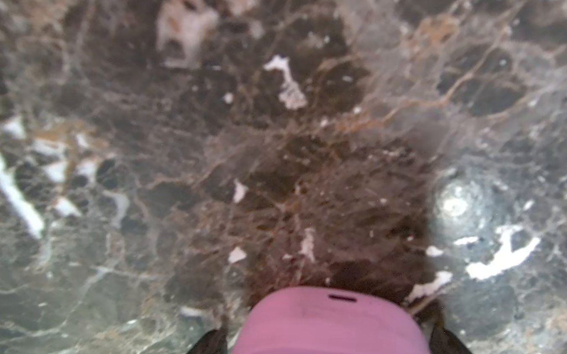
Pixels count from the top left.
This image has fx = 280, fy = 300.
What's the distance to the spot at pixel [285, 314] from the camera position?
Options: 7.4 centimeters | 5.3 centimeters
7.4 centimeters
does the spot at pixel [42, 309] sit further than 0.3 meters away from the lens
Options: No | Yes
No
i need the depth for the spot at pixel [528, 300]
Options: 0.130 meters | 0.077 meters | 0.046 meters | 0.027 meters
0.077 meters
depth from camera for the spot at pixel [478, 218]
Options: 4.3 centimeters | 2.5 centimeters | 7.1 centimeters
7.1 centimeters
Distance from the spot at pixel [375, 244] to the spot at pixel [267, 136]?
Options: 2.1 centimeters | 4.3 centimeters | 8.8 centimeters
4.3 centimeters
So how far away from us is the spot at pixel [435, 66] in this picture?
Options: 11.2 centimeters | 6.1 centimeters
6.1 centimeters
